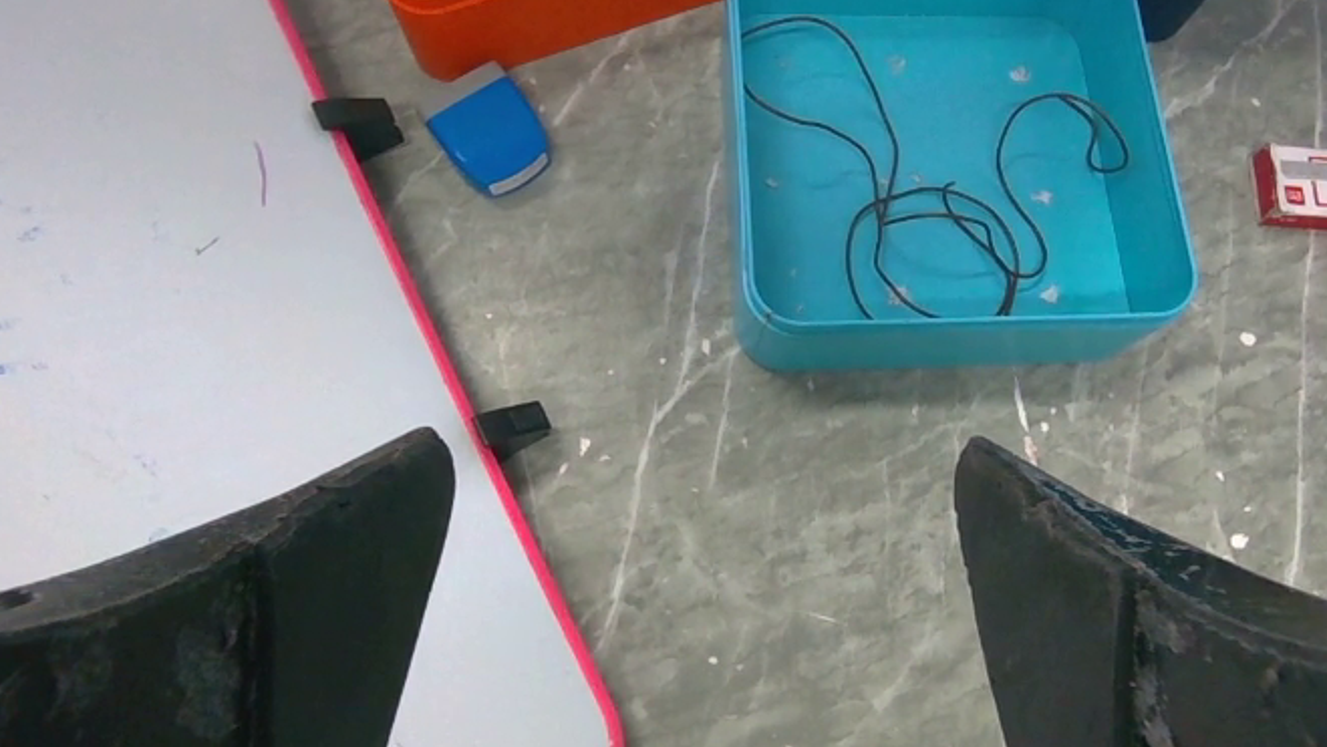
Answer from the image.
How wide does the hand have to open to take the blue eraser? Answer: It's about 1.6 in across.
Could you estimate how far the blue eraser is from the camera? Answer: Close to 15.1 in.
